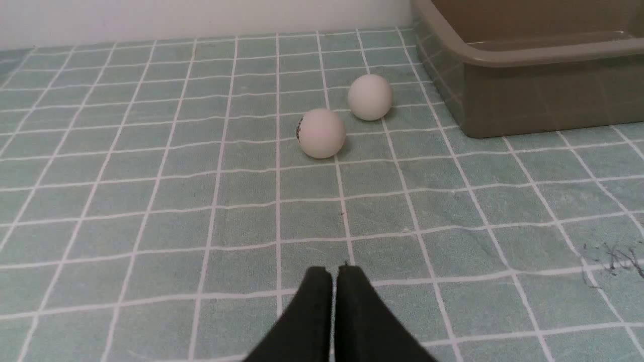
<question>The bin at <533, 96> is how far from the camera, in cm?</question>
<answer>Somewhere near 33.8 cm.</answer>
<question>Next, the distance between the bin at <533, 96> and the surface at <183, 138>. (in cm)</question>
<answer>They're about 27.9 cm apart.</answer>
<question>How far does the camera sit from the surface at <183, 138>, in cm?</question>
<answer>Roughly 38.6 cm from the viewpoint.</answer>
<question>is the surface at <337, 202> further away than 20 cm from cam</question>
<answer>yes</answer>
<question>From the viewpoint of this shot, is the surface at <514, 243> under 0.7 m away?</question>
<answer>yes</answer>
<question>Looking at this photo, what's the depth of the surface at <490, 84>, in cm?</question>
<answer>Depth: 33.3 cm.</answer>
